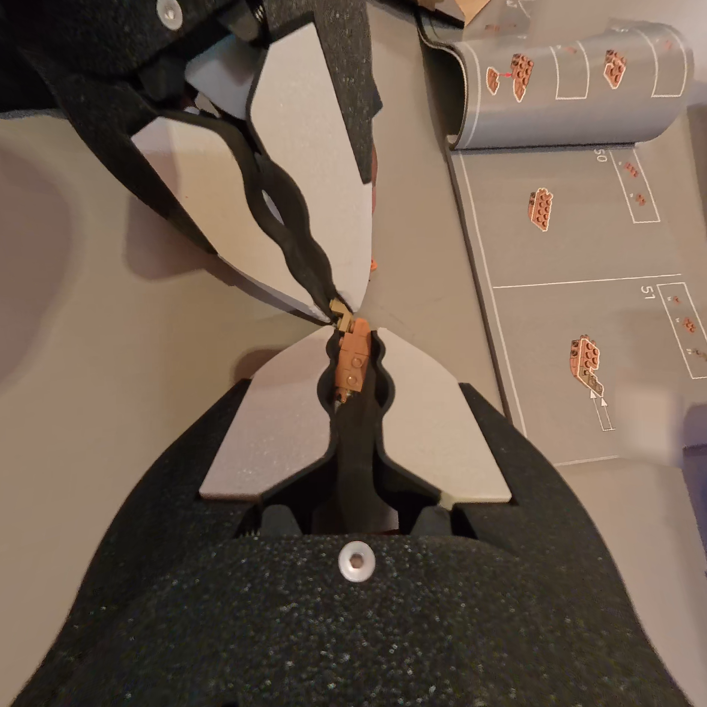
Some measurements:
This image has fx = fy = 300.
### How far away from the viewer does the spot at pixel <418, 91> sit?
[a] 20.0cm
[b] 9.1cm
a

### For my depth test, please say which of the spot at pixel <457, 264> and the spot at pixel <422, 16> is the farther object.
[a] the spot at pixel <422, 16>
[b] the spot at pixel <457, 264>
a

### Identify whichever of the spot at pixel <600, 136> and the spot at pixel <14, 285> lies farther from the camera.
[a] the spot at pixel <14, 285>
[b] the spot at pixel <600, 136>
b

